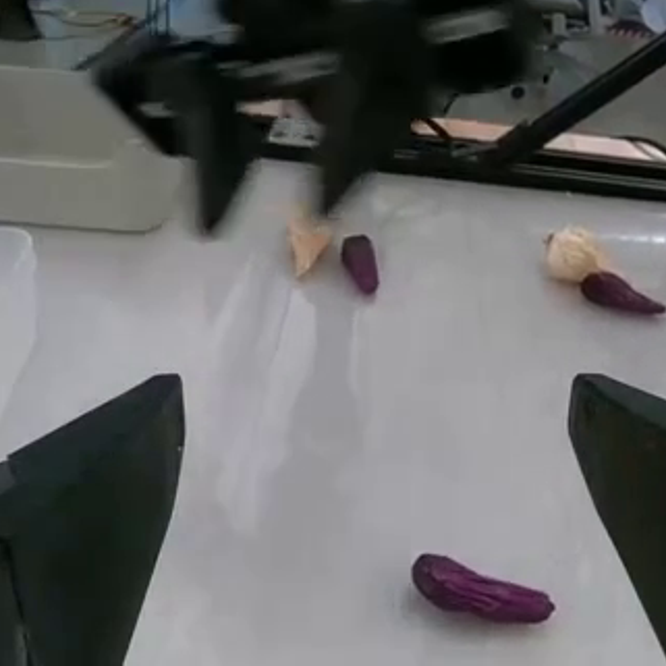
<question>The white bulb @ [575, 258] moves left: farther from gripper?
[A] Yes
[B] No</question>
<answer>B</answer>
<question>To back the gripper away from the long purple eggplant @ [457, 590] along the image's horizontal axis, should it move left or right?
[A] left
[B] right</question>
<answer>A</answer>
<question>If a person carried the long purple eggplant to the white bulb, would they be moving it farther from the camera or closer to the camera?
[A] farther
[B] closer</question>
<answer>A</answer>
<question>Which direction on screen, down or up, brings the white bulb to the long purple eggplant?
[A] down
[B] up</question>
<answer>A</answer>
